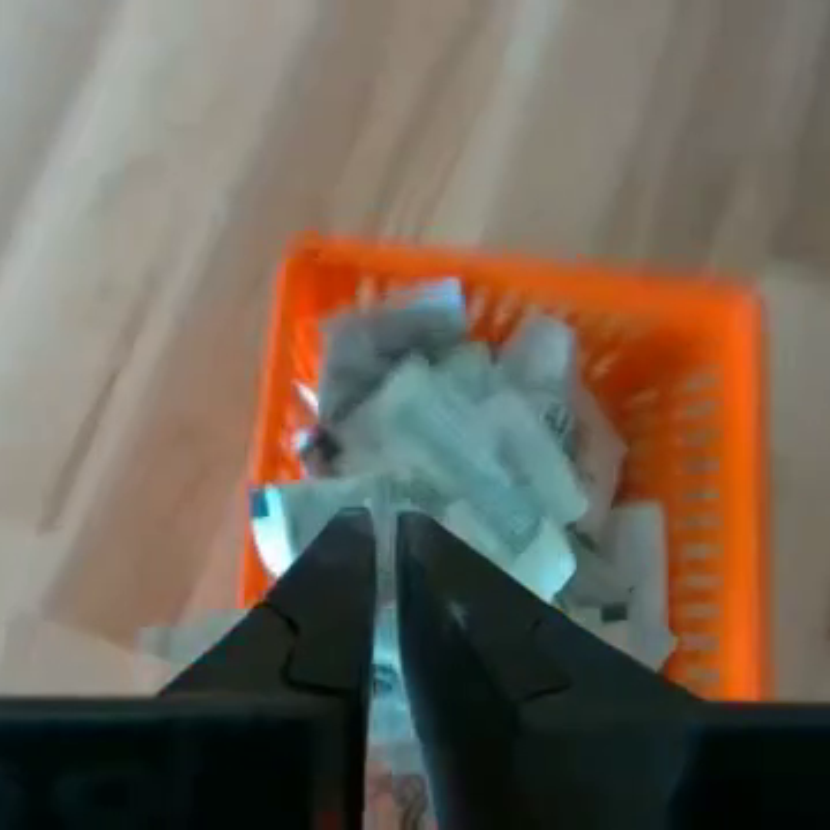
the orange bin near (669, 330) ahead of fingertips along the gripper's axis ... 0.090 m
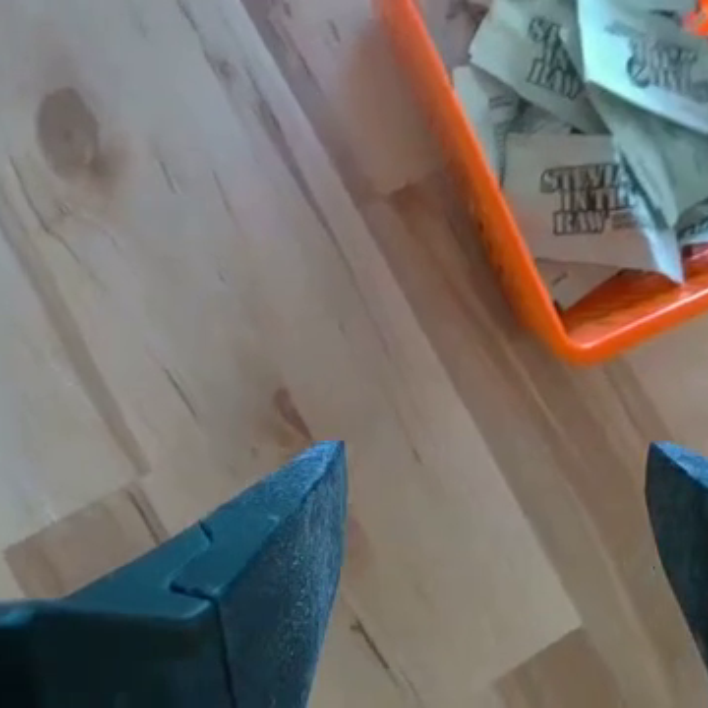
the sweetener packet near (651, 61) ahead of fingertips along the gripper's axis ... 0.098 m
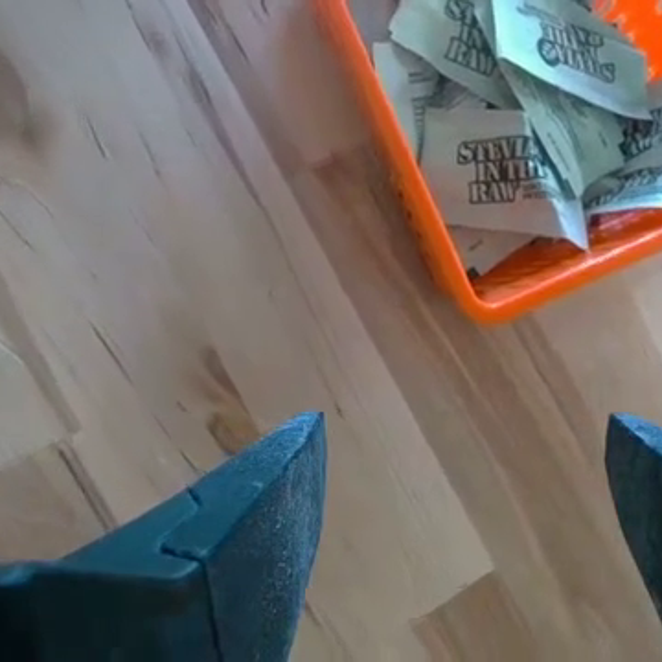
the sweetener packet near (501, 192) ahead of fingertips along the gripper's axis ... 0.083 m
